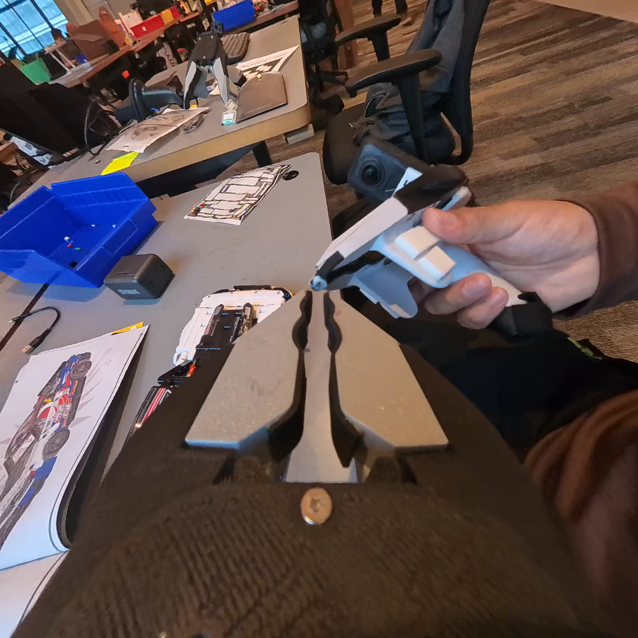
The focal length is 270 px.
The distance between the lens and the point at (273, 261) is 398 mm.
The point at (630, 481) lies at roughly 175 mm from the camera.
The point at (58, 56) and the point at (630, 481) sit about 4518 mm from each other.
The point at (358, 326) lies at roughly 104 mm from the camera.
